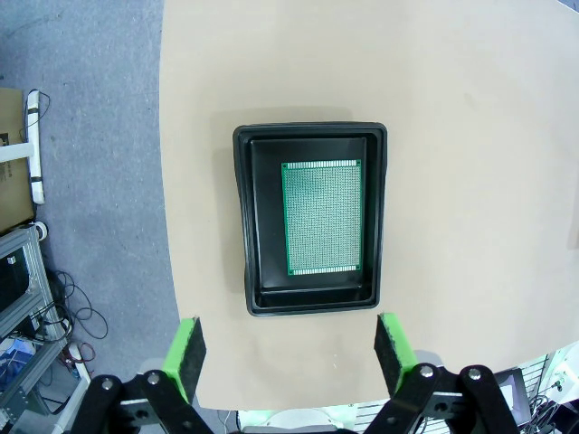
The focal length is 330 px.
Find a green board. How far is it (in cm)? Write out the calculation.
Position in the image: (322, 190)
Opposite edges: (321, 161), (325, 273)
Span in pixels = √((325 − 321)² + (273 − 161)²) = 112 px
Physical span ≈ 11.9 cm
Depth = focal length × physical span ÷ span in pixels = 330 × 11.9 ÷ 112 = 35.1 cm
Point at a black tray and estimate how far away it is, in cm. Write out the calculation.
Position in the image: (264, 146)
Opposite edges: (241, 220), (382, 215)
Span in pixels = √((382 − 241)² + (220 − 215)²) = 141 px
Physical span ≈ 13.1 cm
Depth = focal length × physical span ÷ span in pixels = 330 × 13.1 ÷ 141 = 30.7 cm
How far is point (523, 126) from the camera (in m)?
0.317
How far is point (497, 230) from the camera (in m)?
0.353
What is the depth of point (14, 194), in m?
0.989
